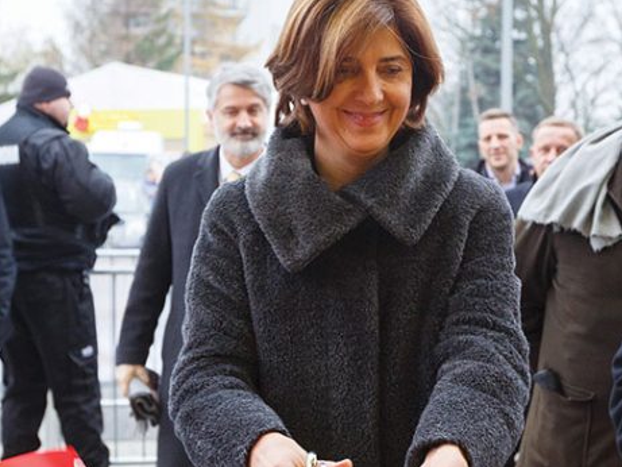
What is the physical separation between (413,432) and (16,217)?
5.06 m

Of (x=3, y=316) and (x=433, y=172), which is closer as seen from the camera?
(x=433, y=172)

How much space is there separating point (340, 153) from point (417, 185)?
164 millimetres

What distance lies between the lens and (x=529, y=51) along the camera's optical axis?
29.9 meters

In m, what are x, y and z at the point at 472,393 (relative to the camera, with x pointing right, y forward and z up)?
(0.28, 2.04, -0.27)

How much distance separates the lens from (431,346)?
2.18 meters

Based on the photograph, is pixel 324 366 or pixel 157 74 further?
pixel 157 74

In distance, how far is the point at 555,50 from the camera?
3022 centimetres

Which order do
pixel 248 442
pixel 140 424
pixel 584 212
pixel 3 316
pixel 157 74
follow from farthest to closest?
pixel 157 74, pixel 3 316, pixel 140 424, pixel 584 212, pixel 248 442

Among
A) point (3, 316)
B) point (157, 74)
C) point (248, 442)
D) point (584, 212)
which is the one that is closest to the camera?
point (248, 442)

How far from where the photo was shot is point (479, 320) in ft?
7.05

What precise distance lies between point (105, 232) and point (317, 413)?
5.01 m

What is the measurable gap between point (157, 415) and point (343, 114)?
2.85 meters

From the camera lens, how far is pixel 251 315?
2.22 metres

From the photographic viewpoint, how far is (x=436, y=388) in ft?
6.80

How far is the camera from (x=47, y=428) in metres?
7.94

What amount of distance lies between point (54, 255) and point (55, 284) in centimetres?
17

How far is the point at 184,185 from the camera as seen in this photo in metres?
4.87

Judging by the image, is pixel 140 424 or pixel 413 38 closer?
pixel 413 38

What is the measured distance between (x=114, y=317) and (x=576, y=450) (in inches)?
197

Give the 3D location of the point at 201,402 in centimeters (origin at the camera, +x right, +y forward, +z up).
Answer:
(-19, 213, -30)

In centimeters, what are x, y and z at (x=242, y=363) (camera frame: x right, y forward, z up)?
(-13, 222, -24)

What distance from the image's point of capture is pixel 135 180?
2192 centimetres
